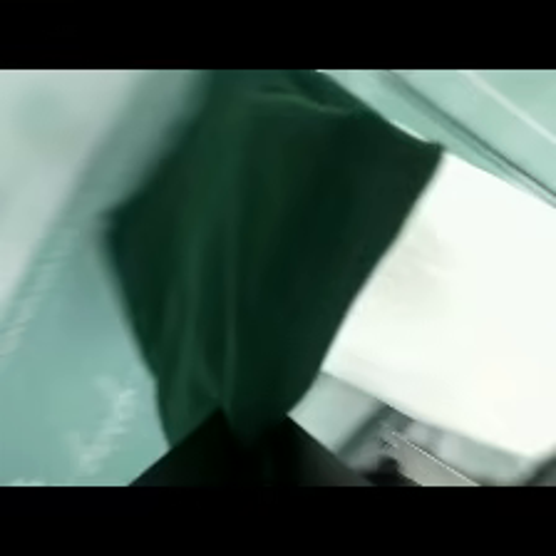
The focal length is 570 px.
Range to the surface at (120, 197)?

47.8 centimeters

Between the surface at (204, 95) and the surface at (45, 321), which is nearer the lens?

The surface at (204, 95)

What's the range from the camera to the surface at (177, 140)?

45.3 centimeters

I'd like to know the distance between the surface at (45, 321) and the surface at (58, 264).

5.6 centimeters

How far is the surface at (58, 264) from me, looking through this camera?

50.3 centimeters

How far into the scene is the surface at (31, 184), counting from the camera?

49.2 centimeters

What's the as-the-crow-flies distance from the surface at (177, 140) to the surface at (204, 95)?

4.0 centimeters

